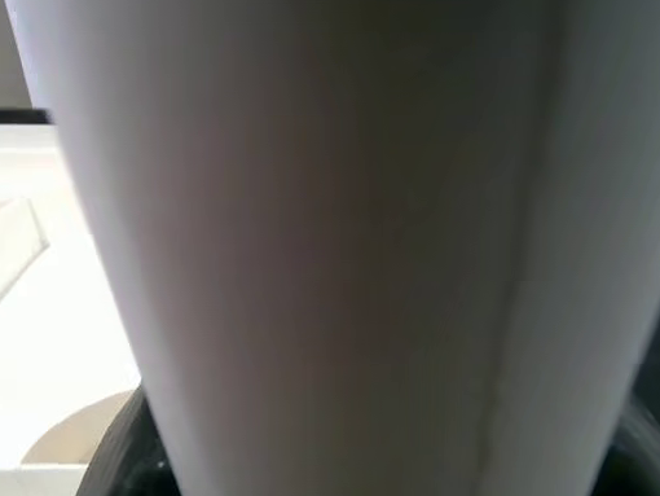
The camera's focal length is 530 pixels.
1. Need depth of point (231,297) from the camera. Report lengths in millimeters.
About 49 mm from the camera.
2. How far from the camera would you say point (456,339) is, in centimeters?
Around 5.0 cm.
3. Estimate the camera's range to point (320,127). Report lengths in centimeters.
4.2 cm from the camera.
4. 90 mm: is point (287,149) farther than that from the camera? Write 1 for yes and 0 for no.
0
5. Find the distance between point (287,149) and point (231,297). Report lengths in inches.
Close to 0.6 in.
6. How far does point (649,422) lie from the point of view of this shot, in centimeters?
It's 6.6 cm away.
